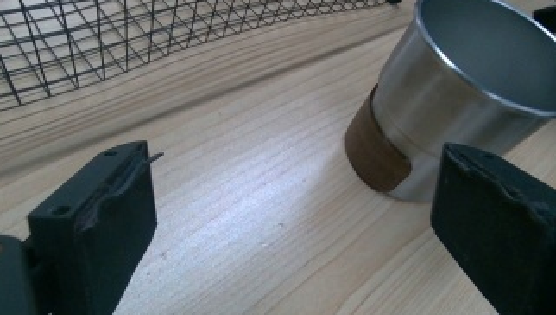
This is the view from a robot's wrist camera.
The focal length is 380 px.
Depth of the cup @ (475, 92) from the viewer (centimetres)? The cup @ (475, 92) sits about 13.9 cm away.
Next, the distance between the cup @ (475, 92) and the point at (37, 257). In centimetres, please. About 14.3 cm, straight-line.
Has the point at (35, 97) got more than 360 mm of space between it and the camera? No.
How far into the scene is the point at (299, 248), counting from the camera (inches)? Depth: 7.0 in.
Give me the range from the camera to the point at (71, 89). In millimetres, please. About 191 mm.
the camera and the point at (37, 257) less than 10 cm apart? Yes.
